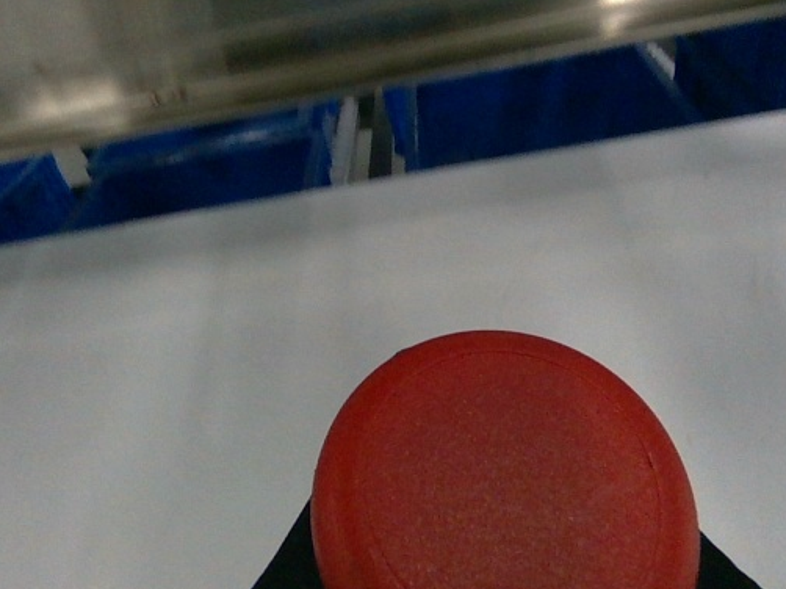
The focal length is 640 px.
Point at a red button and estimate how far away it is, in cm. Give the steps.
Position in the image: (501, 494)
Opposite edges: (313, 491), (689, 491)
Size in the image = 689 - 313 = 376 px
Real size ~ 3.6 cm
Distance from the camera = focal length * real size / size in the image = 640 * 3.6 / 376 = 6.1 cm
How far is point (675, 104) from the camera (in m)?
0.768
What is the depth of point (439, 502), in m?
0.063
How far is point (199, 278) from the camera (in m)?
0.315
